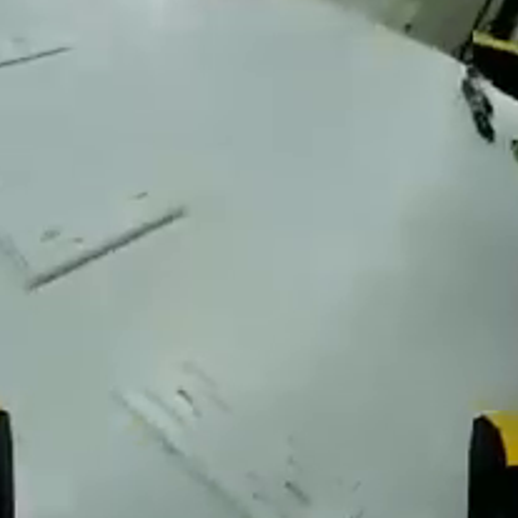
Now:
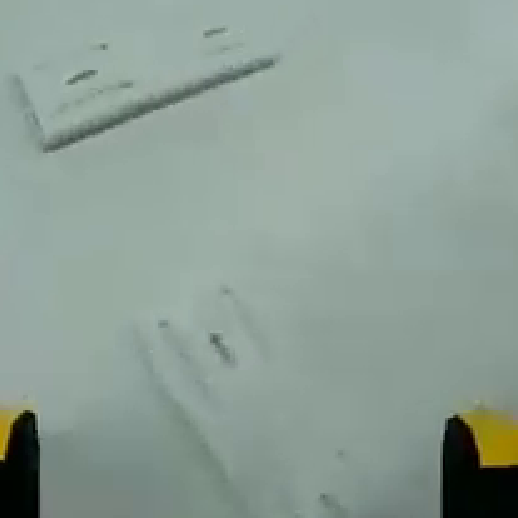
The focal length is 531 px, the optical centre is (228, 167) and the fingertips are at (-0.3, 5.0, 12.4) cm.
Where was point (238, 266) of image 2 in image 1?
[200, 347]
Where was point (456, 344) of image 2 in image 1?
[383, 380]
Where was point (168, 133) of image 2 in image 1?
[124, 269]
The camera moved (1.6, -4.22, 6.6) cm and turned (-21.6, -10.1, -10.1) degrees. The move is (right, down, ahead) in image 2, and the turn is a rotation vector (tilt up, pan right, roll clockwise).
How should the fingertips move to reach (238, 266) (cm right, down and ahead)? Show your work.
Same point in image 1: (200, 347)
Lens distortion: small
Corrected for the turn = (200, 347) rotated by (21.6, 10.1, 10.1) degrees = (281, 142)
Parallax in y = 142 − 266 = -124 px
Pixels from centre = 142 − 167 = -25 px
Depth = (focal length × move down − pixels from centre × move ahead) / parallax = (531 × (-4.22) − (-25) × 6.6) / (-124) = (-2240.82 − (-165)) / (-124) = -2075.82 / (-124) = 16.7 cm
Right of the camera = (x − centre x) × depth / focal length = (238 − 228) × 16.7 / 531 = 0.3 cm
Down from the camera = (y − centre y) × depth / focal length = (266 − 167) × 16.7 / 531 = 3.1 cm
From the fingertips = (right, down, depth) − fingertips = (0.3, 3.1, 16.7) − (-0.3, 5.0, 12.4) = (0.6, -1.9, 4.3) cm
Between the fingers? no
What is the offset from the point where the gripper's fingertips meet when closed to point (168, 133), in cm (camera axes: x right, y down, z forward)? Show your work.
Same point in image 1: (124, 269)
Lens distortion: small
Corrected for the turn = (124, 269) rotated by (21.6, 10.1, 10.1) degrees = (221, 56)
Parallax in y = 56 − 133 = -77 px
Pixels from centre = 56 − 167 = -111 px
Depth = (focal length × move down − pixels from centre × move ahead) / parallax = (531 × (-4.22) − (-111) × 6.6) / (-77) = (-2240.82 − (-732.6)) / (-77) = -1508.22 / (-77) = 19.6 cm
Right of the camera = (x − centre x) × depth / focal length = (168 − 228) × 19.6 / 531 = -2.2 cm
Down from the camera = (y − centre y) × depth / focal length = (133 − 167) × 19.6 / 531 = -1.3 cm
From the fingertips = (right, down, depth) − fingertips = (-2.2, -1.3, 19.6) − (-0.3, 5.0, 12.4) = (-1.9, -6.3, 7.2) cm
Between the fingers? no
